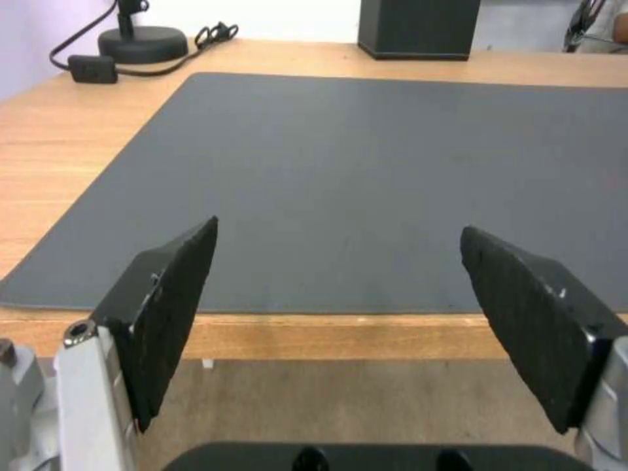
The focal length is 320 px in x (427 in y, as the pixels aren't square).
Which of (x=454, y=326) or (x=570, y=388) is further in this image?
(x=454, y=326)

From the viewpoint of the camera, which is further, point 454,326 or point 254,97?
point 254,97

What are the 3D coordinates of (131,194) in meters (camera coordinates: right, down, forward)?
(-0.150, -0.027, 0.262)

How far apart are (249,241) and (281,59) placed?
482 mm

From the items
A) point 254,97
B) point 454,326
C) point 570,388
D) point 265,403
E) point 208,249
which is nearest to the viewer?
point 570,388

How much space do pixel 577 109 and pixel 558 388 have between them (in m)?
0.508

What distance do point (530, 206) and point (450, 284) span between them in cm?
12.8

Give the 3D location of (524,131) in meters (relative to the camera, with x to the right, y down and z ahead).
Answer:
(0.260, -0.099, 0.389)

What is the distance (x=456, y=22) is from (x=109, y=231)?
65.5cm

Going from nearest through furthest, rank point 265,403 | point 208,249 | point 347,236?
point 208,249, point 347,236, point 265,403

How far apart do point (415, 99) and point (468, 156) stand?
0.148 meters

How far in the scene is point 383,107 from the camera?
429 millimetres

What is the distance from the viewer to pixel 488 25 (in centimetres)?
283.7

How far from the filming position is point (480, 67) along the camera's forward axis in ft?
2.018

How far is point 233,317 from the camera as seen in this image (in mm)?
181

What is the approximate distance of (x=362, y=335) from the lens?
0.610 feet

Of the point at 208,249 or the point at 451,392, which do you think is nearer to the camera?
the point at 208,249

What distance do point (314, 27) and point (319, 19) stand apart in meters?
0.016

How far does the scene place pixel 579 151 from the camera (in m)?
0.352

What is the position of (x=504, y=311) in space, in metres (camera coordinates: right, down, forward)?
(0.064, 0.018, 0.106)

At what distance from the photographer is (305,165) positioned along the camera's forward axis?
0.307 metres

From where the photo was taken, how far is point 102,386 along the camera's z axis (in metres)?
0.066

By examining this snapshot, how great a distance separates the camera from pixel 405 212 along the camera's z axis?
260 mm
